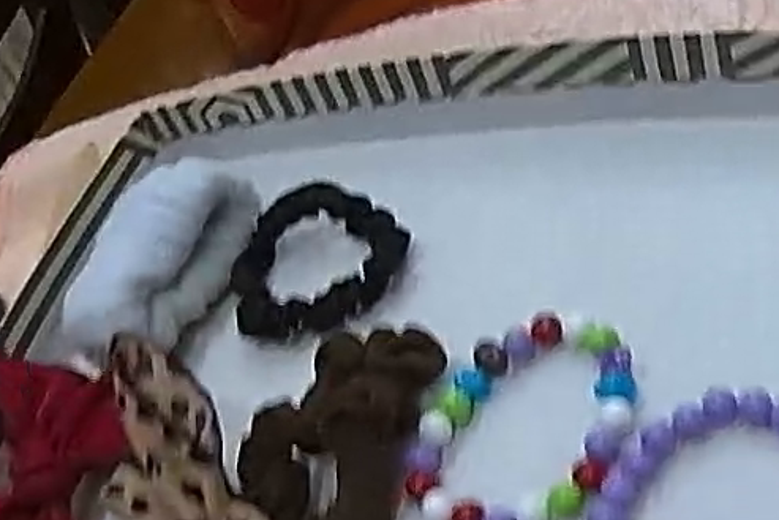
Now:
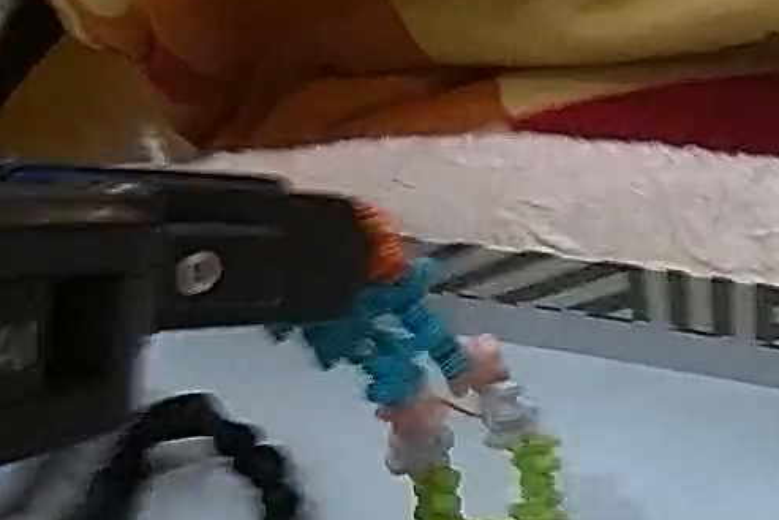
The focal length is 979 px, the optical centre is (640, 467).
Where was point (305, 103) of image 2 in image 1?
[357, 11]
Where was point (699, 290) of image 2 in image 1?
[677, 47]
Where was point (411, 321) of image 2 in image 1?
moved
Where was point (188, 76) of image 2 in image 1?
out of view
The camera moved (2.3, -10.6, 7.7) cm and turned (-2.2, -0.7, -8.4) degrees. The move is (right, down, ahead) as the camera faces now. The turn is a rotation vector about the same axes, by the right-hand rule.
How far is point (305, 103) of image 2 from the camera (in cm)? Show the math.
Match in image 1: (357, 11)
Lens distortion: too large to triangulate
Estimated depth ≈ 29.4 cm
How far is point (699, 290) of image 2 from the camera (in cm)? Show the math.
Match in image 1: (677, 47)
Lens distortion: too large to triangulate
Estimated depth ≈ 21.3 cm
